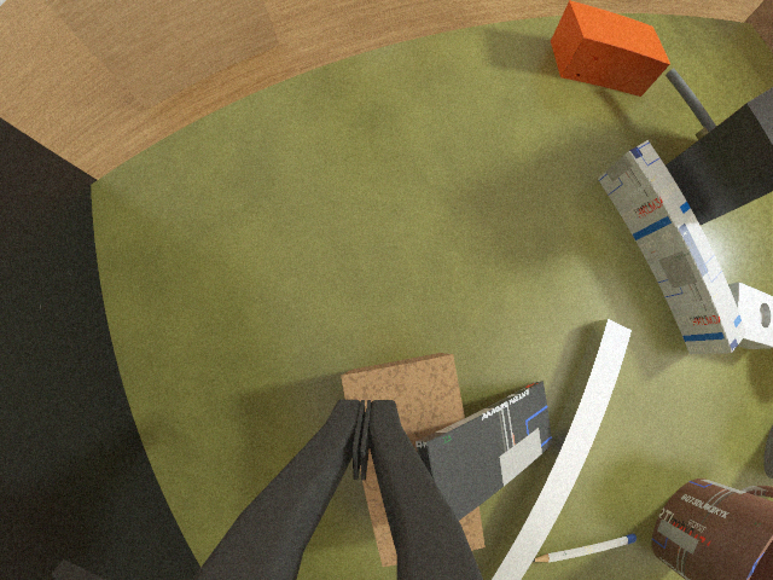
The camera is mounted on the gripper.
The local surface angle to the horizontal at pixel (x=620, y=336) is 0°.
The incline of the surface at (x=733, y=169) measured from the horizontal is 90°.
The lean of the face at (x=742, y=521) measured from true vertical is 1°.
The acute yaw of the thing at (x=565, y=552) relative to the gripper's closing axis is 1°.
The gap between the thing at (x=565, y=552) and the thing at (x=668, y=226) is 16.2 centimeters.
